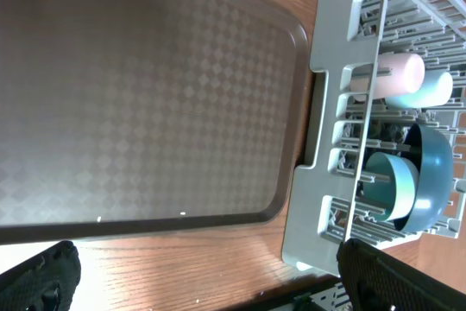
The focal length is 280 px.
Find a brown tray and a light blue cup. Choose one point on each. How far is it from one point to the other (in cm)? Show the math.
Brown tray: pixel (116, 116), depth ≈ 29.1 cm
Light blue cup: pixel (393, 193), depth ≈ 42.9 cm
Difference in the image plane ≈ 39.4 cm
Depth difference = 42.9 - 29.1 = 13.8 cm
Total distance = √(difference in the image plane² + depth difference²) = √(39.4² + 13.8²) = 41.7 cm
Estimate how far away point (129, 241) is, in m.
0.319
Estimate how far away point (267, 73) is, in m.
0.393
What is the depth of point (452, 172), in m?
0.448
